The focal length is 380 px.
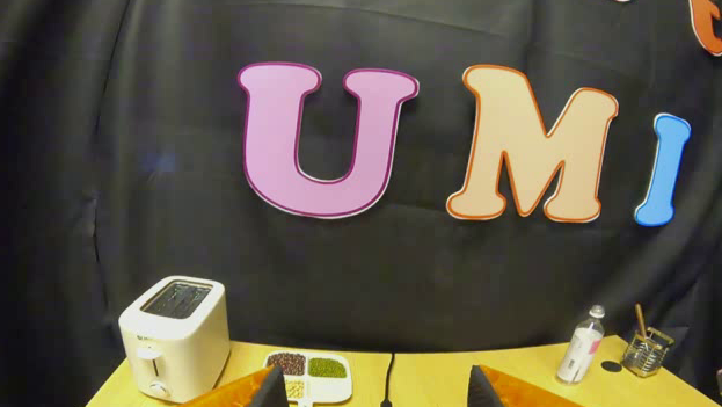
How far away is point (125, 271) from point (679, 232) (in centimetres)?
124.0

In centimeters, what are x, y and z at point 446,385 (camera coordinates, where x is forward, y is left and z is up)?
(58.0, -15.1, -37.2)

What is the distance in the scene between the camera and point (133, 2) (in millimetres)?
555

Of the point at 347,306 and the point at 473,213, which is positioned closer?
the point at 473,213

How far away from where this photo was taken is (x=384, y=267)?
2.177 feet

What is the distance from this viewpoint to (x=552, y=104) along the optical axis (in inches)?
23.00

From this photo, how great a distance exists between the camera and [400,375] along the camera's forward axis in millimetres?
612

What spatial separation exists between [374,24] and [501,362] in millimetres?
776

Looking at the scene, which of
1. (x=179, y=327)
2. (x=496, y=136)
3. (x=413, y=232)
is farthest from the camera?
(x=413, y=232)

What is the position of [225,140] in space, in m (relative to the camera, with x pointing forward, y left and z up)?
(0.631, 0.246, 0.128)

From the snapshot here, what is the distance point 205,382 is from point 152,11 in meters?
0.77

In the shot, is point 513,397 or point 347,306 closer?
point 513,397

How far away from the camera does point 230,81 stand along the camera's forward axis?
2.007 ft

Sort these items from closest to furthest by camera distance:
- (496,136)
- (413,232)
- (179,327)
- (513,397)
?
(513,397) < (179,327) < (496,136) < (413,232)

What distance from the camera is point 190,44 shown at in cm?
59.4

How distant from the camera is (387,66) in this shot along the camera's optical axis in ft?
1.94

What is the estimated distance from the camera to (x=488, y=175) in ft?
1.98

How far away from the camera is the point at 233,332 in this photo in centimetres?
69.6

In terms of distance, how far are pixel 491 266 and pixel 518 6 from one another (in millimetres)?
570

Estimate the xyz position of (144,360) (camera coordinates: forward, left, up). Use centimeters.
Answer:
(40.4, 30.2, -24.2)

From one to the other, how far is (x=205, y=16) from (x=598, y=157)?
2.682 ft

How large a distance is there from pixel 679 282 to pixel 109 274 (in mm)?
1359
